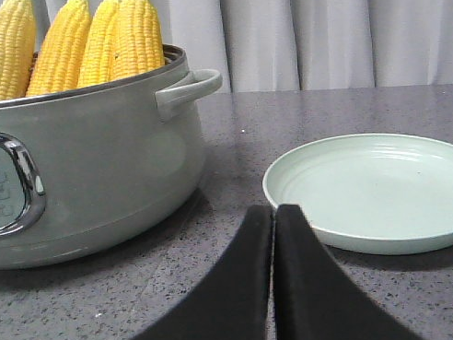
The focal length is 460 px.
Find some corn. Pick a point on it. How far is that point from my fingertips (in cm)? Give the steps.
Where the fingertips would meet: pixel (275, 238), depth ~ 12.0 cm
Corn: pixel (55, 74), depth ~ 43.7 cm
Ahead = object depth - fingertip depth = 43.7 - 12.0 = 31.7 cm
Right of the fingertips ~ -20.8 cm
Down from the fingertips ~ -7.8 cm
Straight-line distance = sqrt(ahead**2 + right**2 + down**2) = sqrt(31.7**2 + (-20.8)**2 + (-7.8)**2) = 38.7 cm
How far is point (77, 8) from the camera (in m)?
0.48
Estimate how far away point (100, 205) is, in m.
0.32
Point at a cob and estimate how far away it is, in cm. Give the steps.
Position in the image: (139, 44)
Edge pixels: (116, 29), (159, 29)
Apparent size = 159 - 116 = 43 px
Real size ~ 3.9 cm
Depth = focal length * real size / apparent size = 460 * 3.9 / 43 = 41.7 cm
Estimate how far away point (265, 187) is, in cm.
38.8
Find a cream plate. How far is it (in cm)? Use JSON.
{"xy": [374, 193], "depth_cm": 40.6}
